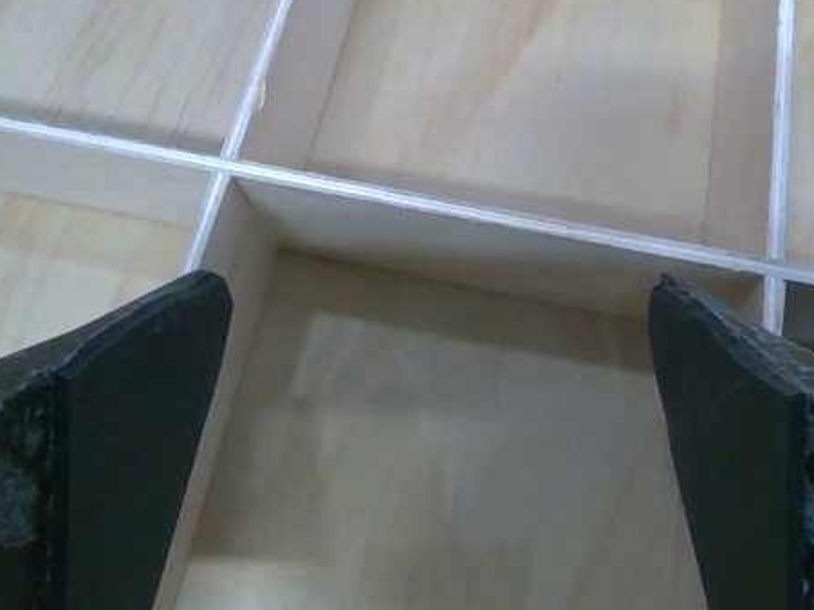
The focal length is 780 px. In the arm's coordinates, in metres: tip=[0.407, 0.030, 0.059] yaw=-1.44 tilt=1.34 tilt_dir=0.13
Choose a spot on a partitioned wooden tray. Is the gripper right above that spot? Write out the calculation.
Partitioned wooden tray: pixel (452, 42)
Spot straight below the gripper: (436, 347)
Offset right in the picture ≈ 0.002 m
Offset up in the picture ≈ 0.087 m
Picture right, in the arm's axes = (cos(yaw), sin(yaw)) = (cos(-1.44), sin(-1.44)) = (0.130, -0.991)
Picture up, in the arm's axes = (-sin(yaw), cos(yaw)) = (0.991, 0.130)
Move = offset right · picture right + offset up · picture up = 0.002 · (0.130, -0.991) + 0.087 · (0.991, 0.130) = (0.086, 0.009) m
Goal = tip + move = (0.407, 0.030) + (0.086, 0.009) = (0.493, 0.039) m
Length of the move = √(0.086² + 0.009²) = 0.086 m
Lined up (within 0.02 m)? 0.086 ≥ 0.02, so no
